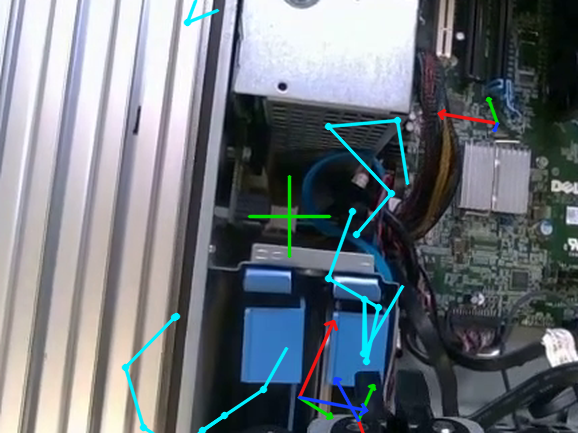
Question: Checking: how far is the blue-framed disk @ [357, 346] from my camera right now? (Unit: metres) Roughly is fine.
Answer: Approximately 0.19 meters

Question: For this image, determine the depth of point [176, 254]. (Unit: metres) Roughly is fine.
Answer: Approximately 0.35 meters

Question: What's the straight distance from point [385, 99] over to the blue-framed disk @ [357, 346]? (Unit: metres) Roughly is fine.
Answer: Approximately 0.09 meters

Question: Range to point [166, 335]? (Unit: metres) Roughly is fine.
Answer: Approximately 0.34 meters

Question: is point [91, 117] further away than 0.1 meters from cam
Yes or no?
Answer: Yes

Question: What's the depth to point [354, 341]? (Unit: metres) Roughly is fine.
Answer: Approximately 0.19 meters

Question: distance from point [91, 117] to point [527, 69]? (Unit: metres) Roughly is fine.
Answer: Approximately 0.28 meters

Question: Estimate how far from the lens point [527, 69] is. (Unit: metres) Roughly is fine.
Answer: Approximately 0.33 meters

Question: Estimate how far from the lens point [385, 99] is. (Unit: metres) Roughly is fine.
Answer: Approximately 0.19 meters

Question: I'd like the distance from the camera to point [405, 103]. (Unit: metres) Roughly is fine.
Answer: Approximately 0.19 meters

